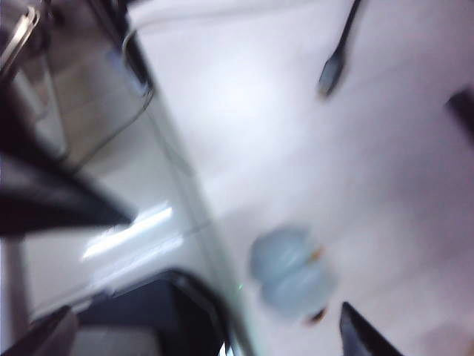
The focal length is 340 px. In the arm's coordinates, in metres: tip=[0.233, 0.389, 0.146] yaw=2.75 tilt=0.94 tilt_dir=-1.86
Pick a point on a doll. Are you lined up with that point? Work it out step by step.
Doll: at (292, 274)
Spot straight below the gripper: (254, 312)
Error right in the image ~ 0.024 m
Error up in the image ~ 0.016 m
Image right, in the arm's axes = (cos(yaw), sin(yaw)) = (cos(2.75), sin(2.75)) = (-0.924, 0.382)
Image up, in the arm's axes = (-sin(yaw), cos(yaw)) = (-0.382, -0.924)
Move = error right * image right + error up * image up = 0.024 * (-0.924, 0.382) + 0.016 * (-0.382, -0.924) = (-0.028, -0.006) m
Target = tip + move = (0.233, 0.389) + (-0.028, -0.006) = (0.205, 0.383) m
Distance to move = sqrt((-0.028)**2 + (-0.006)**2) = 0.029 m
Lined up (within 0.02 m)? 0.029 >= 0.02, so no
